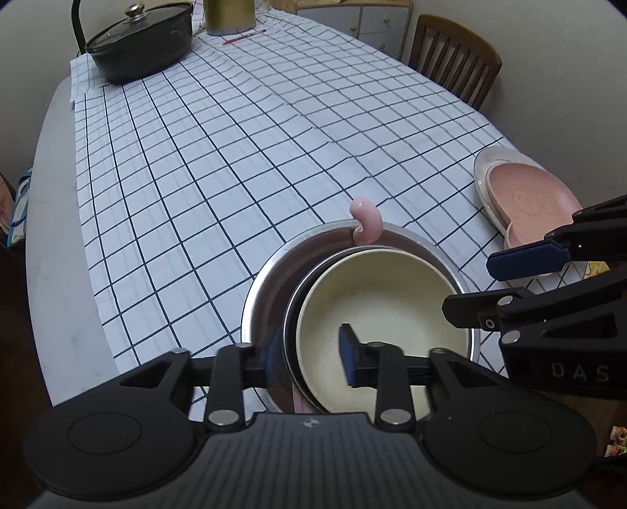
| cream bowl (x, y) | (392, 297) |
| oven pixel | no oven visible |
